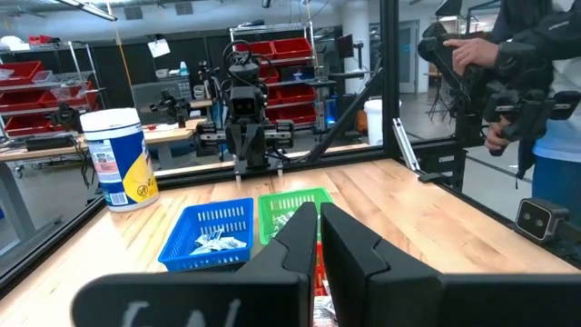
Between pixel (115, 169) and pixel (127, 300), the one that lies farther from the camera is pixel (115, 169).
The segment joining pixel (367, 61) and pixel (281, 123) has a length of 341.8 centimeters.
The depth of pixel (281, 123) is 56.4 centimeters.
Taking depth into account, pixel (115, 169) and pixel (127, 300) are 62.5 centimeters apart.
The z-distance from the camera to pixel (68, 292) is 38.2 centimeters.
